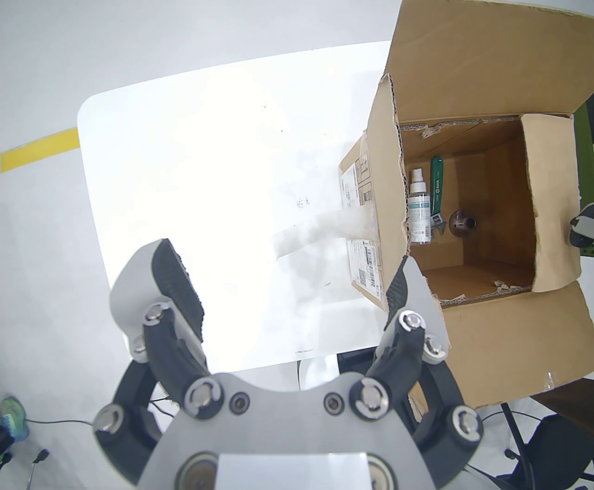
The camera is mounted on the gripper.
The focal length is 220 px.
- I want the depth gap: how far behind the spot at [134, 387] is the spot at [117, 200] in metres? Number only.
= 0.34
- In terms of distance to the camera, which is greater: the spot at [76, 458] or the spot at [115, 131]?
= spot at [76, 458]
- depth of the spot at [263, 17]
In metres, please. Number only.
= 0.94
